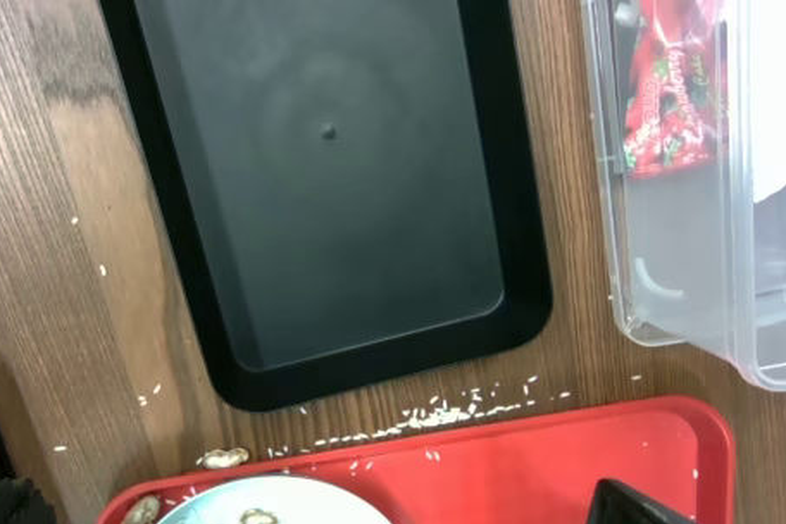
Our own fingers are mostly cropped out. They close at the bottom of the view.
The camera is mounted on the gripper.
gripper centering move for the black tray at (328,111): 0.4 cm to the right, 3.6 cm up
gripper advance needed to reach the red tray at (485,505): 20.2 cm
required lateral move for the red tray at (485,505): right
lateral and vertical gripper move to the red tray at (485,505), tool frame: 10.7 cm to the right, 20.3 cm down
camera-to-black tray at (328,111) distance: 30.8 cm
